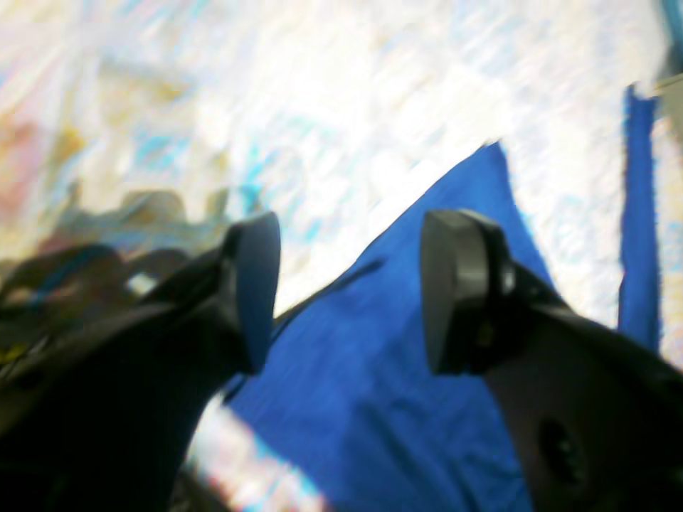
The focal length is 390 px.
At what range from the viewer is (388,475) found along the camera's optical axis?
279mm

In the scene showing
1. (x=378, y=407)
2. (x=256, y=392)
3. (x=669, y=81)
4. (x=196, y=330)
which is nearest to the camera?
(x=196, y=330)

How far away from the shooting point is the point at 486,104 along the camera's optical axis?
37.7 cm

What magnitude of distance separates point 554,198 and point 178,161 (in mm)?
397

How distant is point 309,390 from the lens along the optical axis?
25.2 centimetres

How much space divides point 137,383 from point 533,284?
78 mm

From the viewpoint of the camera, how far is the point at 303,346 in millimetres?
252

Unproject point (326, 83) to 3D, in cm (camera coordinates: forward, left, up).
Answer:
(28.0, 1.1, 12.4)

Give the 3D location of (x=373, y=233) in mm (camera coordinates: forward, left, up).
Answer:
(291, -24, 17)

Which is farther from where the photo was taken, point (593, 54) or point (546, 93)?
point (593, 54)

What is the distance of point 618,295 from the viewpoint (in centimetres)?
49.9

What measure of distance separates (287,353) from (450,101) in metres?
0.26

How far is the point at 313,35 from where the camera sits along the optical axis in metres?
0.28

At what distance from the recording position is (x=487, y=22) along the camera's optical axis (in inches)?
15.29

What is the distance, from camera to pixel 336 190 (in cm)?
27.7

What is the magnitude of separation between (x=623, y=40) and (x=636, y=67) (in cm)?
5.1

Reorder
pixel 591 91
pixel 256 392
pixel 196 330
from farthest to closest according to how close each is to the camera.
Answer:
pixel 591 91 > pixel 256 392 > pixel 196 330

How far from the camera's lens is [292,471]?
0.24m

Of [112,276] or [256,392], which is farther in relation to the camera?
[256,392]

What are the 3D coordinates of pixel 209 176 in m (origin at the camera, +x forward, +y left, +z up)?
(0.231, 0.077, 0.047)

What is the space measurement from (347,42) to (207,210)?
0.17m

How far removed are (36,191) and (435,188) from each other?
0.27m

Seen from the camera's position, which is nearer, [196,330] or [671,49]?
[196,330]
